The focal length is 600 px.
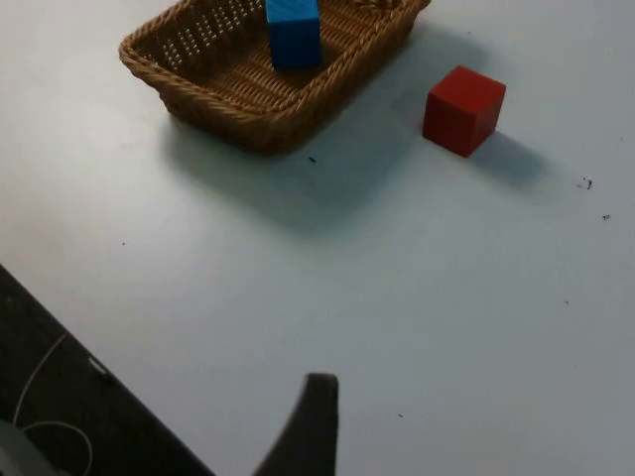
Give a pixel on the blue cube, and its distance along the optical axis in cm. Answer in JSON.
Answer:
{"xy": [293, 30], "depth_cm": 58.2}

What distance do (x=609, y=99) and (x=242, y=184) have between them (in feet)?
1.195

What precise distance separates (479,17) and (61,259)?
0.511 meters

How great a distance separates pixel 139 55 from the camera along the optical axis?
1.853 ft

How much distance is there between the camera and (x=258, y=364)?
0.429m

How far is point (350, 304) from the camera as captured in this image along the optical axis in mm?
457

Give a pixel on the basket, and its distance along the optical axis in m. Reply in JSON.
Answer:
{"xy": [247, 115], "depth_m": 0.485}

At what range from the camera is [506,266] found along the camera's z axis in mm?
474

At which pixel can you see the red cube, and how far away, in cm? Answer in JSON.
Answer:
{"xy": [463, 109], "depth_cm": 51.3}

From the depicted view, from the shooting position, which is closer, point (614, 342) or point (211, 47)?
point (614, 342)

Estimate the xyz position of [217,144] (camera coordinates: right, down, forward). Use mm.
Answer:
(-93, -105, 570)

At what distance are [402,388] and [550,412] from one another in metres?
0.097

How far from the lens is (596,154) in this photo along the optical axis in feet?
1.793

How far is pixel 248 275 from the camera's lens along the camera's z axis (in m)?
0.477

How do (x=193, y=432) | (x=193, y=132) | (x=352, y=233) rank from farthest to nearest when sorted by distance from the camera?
1. (x=193, y=132)
2. (x=352, y=233)
3. (x=193, y=432)

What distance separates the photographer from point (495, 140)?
0.561m

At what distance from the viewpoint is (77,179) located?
1.795ft

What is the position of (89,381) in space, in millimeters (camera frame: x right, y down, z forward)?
(-511, 285, 1376)

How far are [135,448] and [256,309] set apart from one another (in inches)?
37.69

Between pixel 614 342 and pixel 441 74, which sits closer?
pixel 614 342
